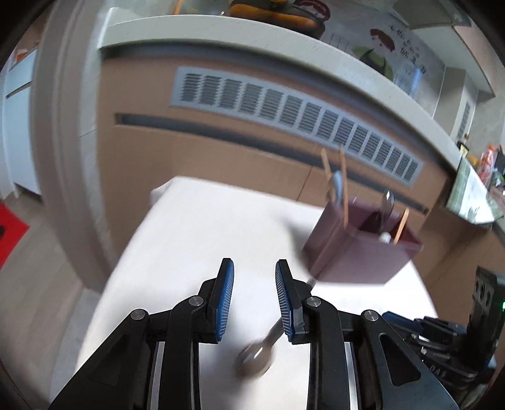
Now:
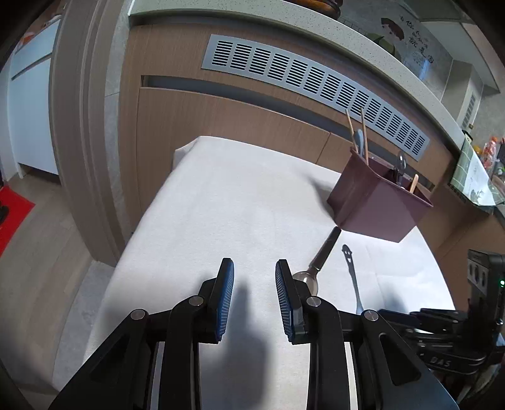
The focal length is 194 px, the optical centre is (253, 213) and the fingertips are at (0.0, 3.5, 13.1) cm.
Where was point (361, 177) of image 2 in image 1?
[338, 228]
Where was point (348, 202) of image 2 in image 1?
[326, 250]
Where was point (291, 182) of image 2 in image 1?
[264, 231]
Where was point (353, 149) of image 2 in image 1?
[330, 195]
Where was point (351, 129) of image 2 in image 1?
[327, 173]
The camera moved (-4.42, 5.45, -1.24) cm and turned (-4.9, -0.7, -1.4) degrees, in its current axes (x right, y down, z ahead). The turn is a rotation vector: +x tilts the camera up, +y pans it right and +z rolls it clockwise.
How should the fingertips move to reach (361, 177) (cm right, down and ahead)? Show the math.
In image 1: (338, 228)
Lens distortion: too large to triangulate
Depth: about 23.5 cm
Right of the camera: about 15.0 cm
Down from the camera: about -4.9 cm
Offset = (right, down, depth) - fingertips = (15.0, -4.9, 23.5) - (0.0, 3.5, 13.1) = (15.0, -8.4, 10.4) cm
Between the fingers? no
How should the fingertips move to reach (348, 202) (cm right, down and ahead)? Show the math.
In image 1: (326, 250)
Lens distortion: too large to triangulate
Depth: about 26.1 cm
Right of the camera: about 14.0 cm
Down from the camera: about -1.6 cm
Offset = (right, down, depth) - fingertips = (14.0, -1.6, 26.1) - (0.0, 3.5, 13.1) = (14.0, -5.1, 13.0) cm
Between the fingers? no
